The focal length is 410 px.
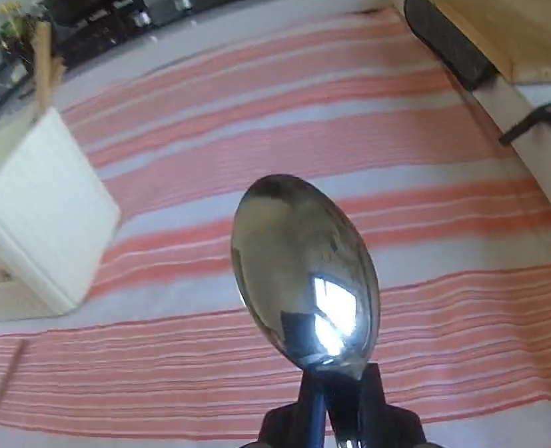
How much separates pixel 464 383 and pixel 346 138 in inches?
8.94

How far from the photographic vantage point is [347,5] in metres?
0.580

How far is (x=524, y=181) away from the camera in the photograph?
25.2 centimetres

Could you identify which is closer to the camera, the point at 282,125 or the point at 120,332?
the point at 120,332

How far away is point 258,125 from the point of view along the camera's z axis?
1.296 feet

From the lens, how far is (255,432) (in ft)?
0.623

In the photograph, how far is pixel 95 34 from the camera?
0.829 meters

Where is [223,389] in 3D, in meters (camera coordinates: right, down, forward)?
(-0.031, 0.090, 0.213)

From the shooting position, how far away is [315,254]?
11.2 centimetres

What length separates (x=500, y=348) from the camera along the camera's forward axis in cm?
17.7

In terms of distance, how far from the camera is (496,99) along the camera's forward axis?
0.269m

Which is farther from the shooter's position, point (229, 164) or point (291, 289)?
point (229, 164)

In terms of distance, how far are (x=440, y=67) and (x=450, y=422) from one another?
368mm

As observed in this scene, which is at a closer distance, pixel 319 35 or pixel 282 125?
pixel 282 125

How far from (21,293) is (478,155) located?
37.5cm

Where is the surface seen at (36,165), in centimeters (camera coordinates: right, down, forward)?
(-18.1, -4.7, 26.9)

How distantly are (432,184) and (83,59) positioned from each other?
79.3 centimetres
